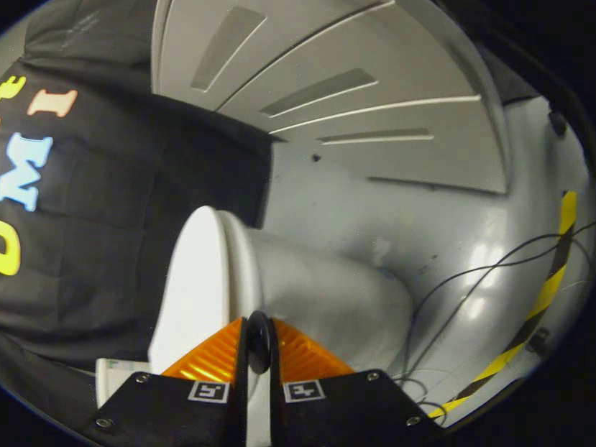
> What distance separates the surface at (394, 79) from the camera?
6.7 inches
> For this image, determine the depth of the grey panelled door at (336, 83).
8.4 inches
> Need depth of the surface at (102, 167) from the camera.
28.4 inches
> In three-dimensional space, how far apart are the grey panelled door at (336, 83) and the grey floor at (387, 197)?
20.7 inches
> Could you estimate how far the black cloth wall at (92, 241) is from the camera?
27.8 inches
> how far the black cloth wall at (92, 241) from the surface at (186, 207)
18.8 inches
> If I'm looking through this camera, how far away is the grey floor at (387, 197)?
26.8 inches
